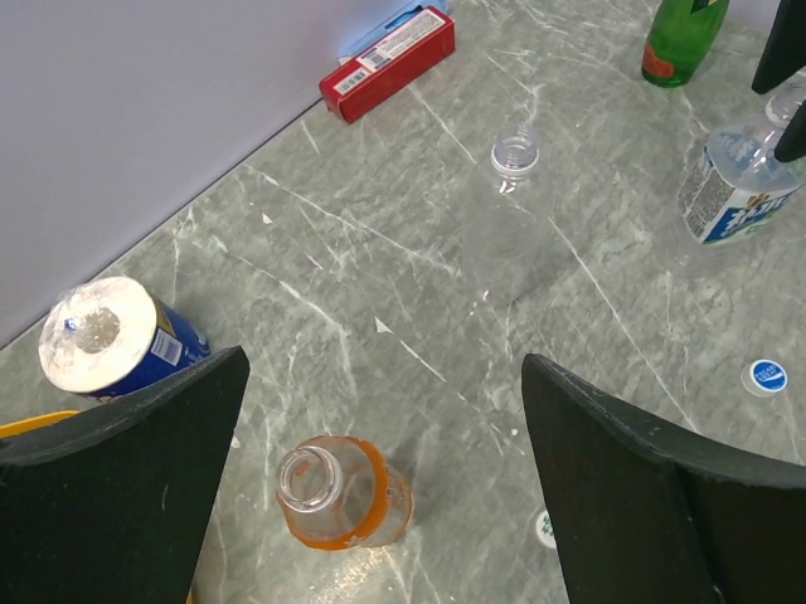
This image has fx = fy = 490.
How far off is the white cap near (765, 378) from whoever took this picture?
I'd say 41.8 cm.
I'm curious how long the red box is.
Looks like 19.3 cm.
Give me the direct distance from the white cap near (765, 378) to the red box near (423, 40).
52.0 cm or so.
